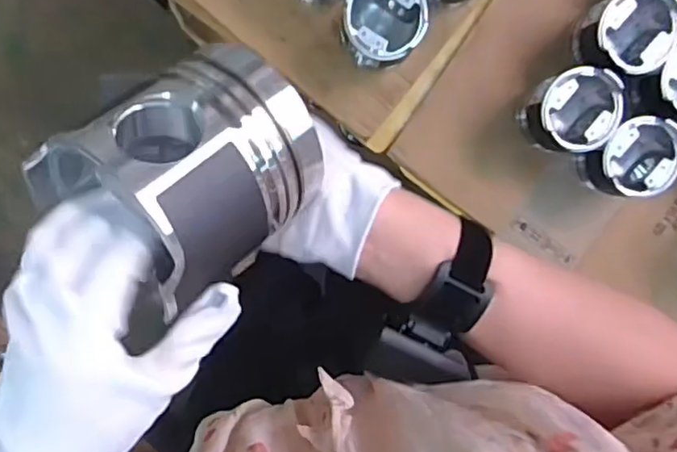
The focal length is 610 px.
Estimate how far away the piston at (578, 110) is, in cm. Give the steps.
Opposite edges: (520, 111), (625, 111)
Actual size ≈ 13.6 cm
Size in the image = 625 - 520 = 105 px
Depth = focal length · actual size / size in the image = 610 · 13.6 / 105 = 79.0 cm
